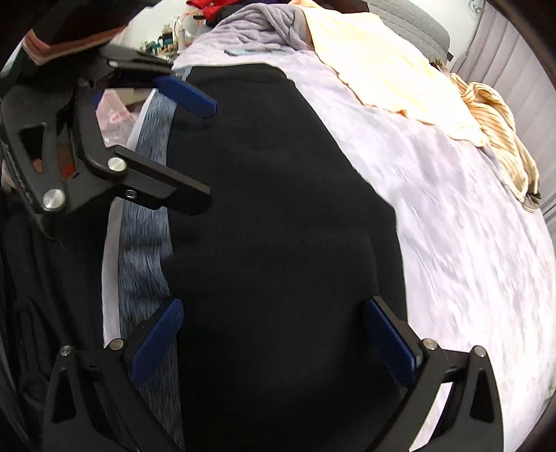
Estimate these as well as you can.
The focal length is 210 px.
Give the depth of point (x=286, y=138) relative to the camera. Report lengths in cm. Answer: 16.9 cm.
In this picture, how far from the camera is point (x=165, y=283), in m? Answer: 0.109 m.
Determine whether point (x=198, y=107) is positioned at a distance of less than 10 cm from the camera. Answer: No.
